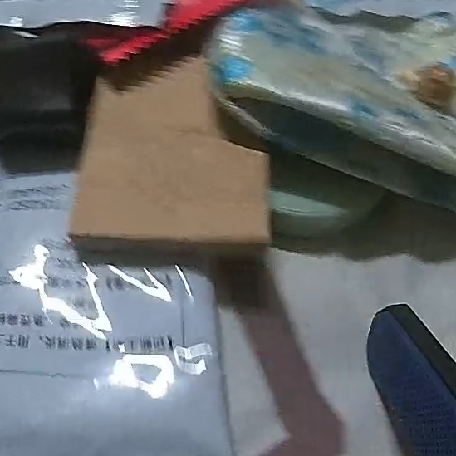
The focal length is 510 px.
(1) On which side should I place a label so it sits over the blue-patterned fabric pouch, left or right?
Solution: Right.
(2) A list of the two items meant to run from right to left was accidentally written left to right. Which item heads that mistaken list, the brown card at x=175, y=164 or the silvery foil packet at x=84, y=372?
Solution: The silvery foil packet.
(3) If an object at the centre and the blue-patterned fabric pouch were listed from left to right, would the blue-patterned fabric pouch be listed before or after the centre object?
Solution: After.
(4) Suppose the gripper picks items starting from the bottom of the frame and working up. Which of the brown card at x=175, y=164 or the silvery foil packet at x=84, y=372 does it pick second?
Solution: The brown card.
